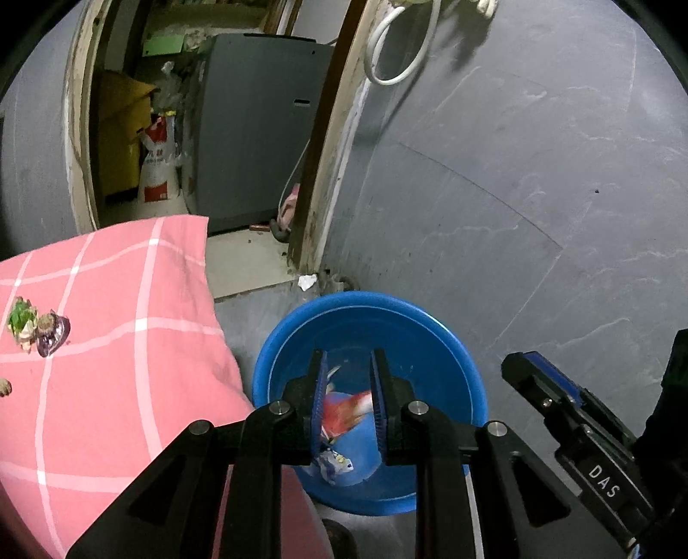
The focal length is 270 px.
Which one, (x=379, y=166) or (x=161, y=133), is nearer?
(x=379, y=166)

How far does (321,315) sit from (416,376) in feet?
0.604

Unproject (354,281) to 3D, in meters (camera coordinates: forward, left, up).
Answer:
(0.976, -0.031, 0.029)

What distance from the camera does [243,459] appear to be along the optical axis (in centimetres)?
5.4

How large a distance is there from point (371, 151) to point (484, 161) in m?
0.374

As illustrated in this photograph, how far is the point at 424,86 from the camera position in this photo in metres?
0.527

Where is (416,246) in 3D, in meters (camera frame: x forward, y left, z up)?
(0.704, -0.195, 0.120)

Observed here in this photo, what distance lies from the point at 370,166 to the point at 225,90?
583 millimetres

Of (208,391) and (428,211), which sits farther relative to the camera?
(428,211)

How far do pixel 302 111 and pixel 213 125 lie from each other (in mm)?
366

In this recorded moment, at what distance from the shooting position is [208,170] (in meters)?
0.818

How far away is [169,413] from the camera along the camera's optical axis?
0.357ft

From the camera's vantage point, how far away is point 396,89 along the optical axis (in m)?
0.596

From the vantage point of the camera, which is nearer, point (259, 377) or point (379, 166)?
point (259, 377)

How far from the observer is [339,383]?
0.482 meters

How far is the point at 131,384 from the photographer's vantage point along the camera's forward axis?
4.34 inches

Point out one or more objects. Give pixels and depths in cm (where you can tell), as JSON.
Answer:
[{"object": "hanging cable", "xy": [400, 47]}, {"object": "blue basin", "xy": [473, 387], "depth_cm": 28.7}, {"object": "red wrapper", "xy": [344, 413]}]

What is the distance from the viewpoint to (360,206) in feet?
2.806
